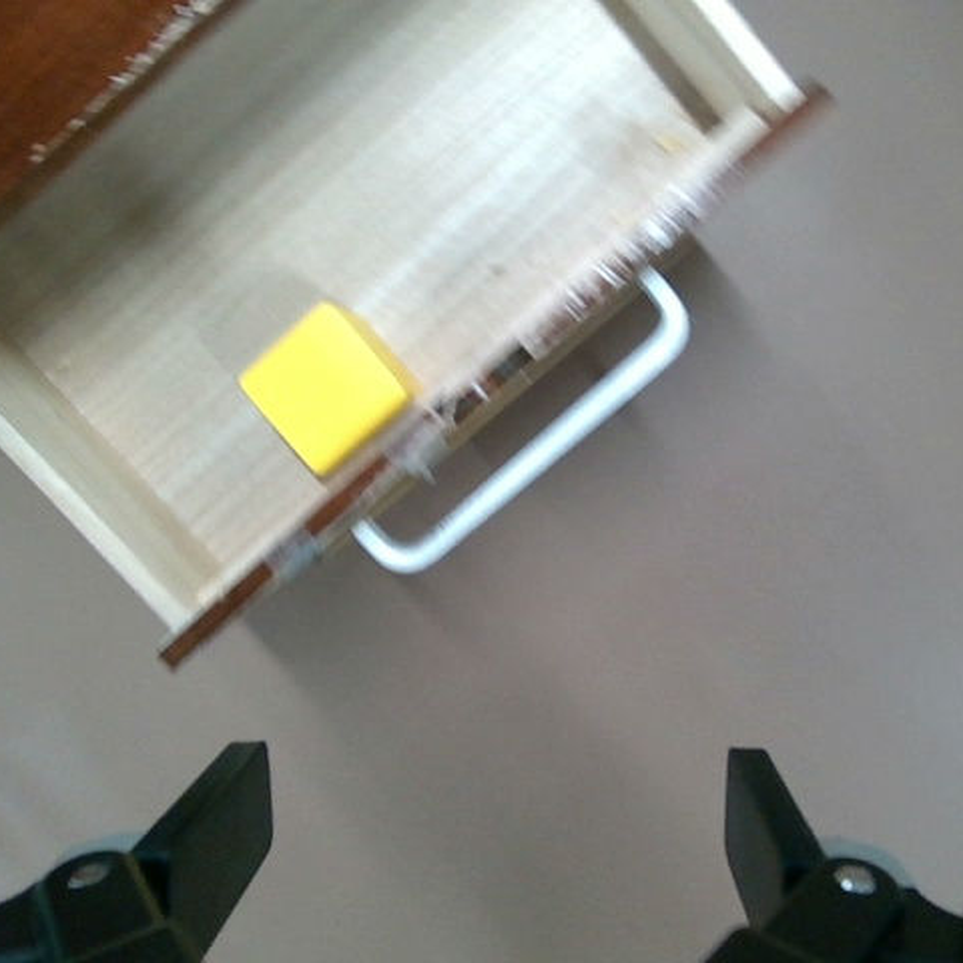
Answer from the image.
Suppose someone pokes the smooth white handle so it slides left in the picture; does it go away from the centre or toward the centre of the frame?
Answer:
toward the centre
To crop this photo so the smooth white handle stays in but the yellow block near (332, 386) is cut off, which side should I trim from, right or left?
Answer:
left
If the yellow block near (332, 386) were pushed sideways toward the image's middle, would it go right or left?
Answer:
right
